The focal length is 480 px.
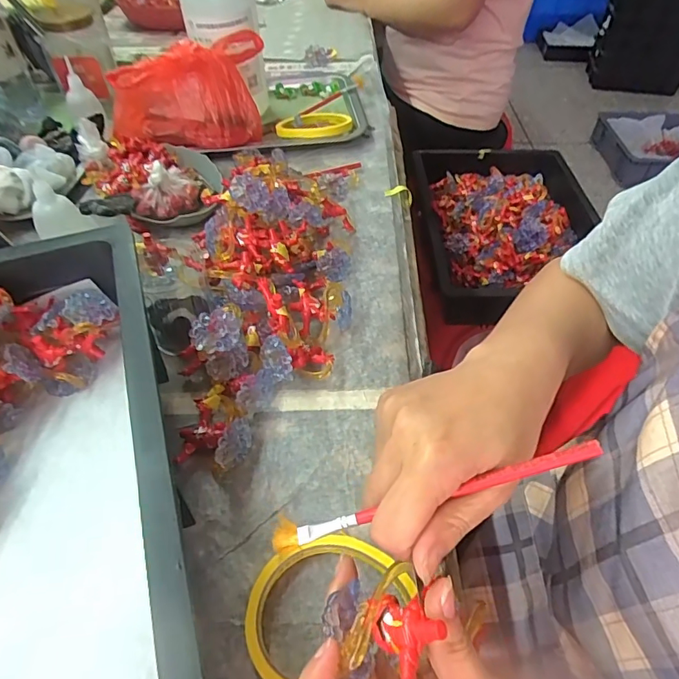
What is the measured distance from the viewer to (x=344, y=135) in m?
0.61

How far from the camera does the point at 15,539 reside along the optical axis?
302 mm

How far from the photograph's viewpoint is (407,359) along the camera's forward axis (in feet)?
1.33

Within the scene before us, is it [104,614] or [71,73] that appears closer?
[104,614]

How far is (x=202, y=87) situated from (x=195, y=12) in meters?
0.09

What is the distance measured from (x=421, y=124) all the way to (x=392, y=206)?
58.5 centimetres

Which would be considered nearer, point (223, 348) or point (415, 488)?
point (415, 488)

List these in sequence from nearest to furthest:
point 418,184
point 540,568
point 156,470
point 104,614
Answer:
point 156,470
point 104,614
point 540,568
point 418,184

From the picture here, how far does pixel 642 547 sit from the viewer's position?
22.3 cm

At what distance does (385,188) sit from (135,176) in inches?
11.01

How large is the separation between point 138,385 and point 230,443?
7.8 cm

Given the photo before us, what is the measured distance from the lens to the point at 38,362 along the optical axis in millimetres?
365

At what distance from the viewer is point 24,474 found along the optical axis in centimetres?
33.4

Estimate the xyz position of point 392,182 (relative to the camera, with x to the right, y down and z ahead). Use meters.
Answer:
(0.063, -0.188, 0.577)

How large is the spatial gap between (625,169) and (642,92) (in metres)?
0.62

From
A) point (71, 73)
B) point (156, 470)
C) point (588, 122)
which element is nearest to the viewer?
point (156, 470)

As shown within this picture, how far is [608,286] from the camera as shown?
0.31m

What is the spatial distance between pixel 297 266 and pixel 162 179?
0.20m

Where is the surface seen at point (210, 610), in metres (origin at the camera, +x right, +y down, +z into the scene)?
(-0.076, 0.161, 0.284)

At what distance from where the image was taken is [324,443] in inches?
13.88

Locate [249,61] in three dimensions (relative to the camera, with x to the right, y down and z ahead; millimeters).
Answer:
(-111, -344, 593)

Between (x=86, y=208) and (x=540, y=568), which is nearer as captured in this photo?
(x=540, y=568)

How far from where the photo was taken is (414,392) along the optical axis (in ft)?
0.78
